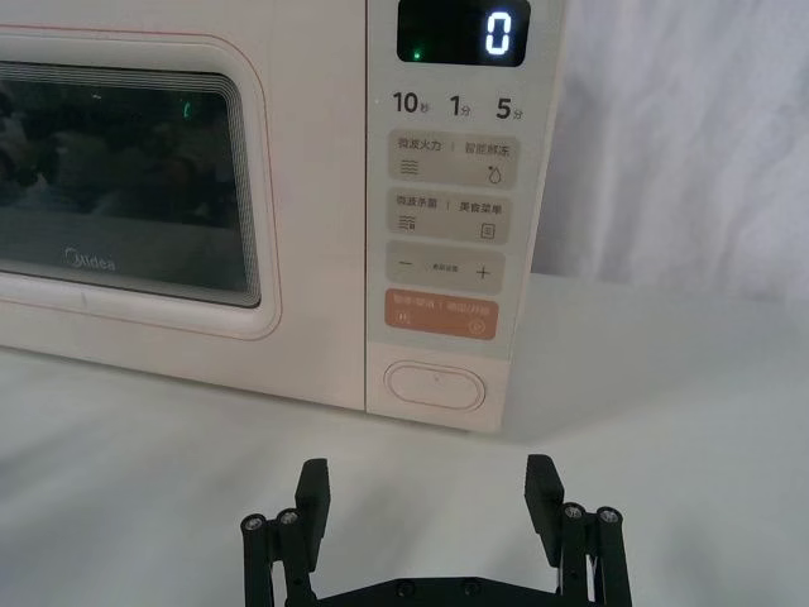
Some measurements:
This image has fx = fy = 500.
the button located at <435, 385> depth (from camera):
28.0 cm
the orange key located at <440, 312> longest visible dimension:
5.8 cm
